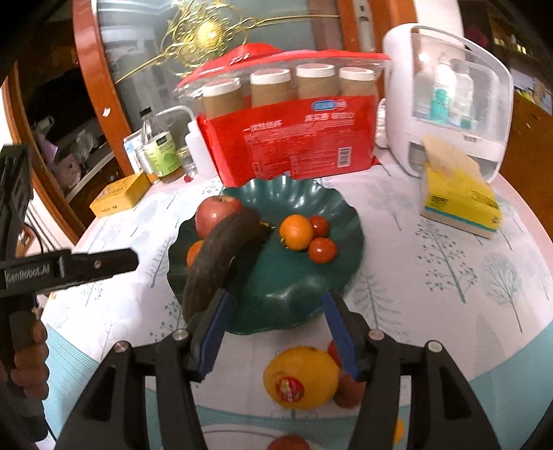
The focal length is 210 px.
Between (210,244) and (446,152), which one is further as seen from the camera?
(446,152)

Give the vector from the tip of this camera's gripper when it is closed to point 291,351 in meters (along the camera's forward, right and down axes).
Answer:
(0.007, 0.009, 0.045)

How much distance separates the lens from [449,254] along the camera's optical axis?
0.669 ft

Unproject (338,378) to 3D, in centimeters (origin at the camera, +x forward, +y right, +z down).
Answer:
(13.1, 4.7, 10.7)

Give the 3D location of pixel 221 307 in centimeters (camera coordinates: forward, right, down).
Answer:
(10.0, -2.8, 3.5)

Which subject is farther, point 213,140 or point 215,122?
point 213,140

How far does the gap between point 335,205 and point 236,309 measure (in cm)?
18.0

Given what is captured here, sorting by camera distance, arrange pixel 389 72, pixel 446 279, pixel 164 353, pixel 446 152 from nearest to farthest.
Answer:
pixel 164 353 < pixel 446 279 < pixel 446 152 < pixel 389 72

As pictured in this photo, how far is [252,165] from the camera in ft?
1.045

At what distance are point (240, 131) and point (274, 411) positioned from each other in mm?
331

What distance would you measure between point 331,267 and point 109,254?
0.681ft

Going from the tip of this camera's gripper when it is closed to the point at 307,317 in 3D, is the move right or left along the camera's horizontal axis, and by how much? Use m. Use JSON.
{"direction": "right", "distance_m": 0.024}

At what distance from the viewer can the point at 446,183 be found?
214 mm

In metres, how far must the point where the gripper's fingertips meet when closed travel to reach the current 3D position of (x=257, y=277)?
0.105

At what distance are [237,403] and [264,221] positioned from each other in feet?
0.743

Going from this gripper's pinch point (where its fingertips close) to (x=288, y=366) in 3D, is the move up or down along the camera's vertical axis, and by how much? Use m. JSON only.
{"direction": "down", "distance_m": 0.050}

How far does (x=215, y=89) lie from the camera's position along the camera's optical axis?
221 millimetres

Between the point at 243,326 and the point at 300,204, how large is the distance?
7.45 inches

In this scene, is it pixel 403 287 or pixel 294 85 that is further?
pixel 294 85

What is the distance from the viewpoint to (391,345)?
66 millimetres

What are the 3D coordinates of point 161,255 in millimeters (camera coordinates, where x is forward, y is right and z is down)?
(291, -180, 27)

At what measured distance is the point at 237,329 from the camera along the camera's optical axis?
176 millimetres

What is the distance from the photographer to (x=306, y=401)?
0.108 meters

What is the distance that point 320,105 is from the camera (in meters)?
0.250

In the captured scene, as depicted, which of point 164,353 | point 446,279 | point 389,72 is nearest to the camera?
point 164,353

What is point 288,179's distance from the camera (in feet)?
1.049

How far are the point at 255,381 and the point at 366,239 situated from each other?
0.670 ft
